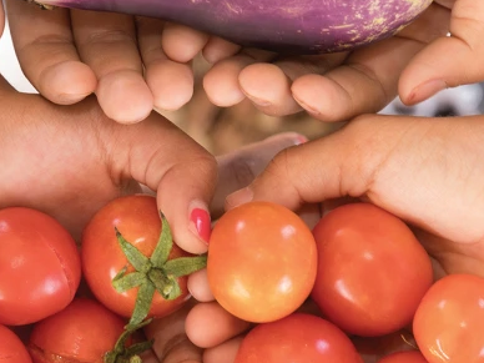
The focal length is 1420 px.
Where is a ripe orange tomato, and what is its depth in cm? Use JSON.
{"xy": [368, 270], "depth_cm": 45.0}
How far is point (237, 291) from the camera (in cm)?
43.3
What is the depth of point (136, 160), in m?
0.48
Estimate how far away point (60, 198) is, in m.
0.49
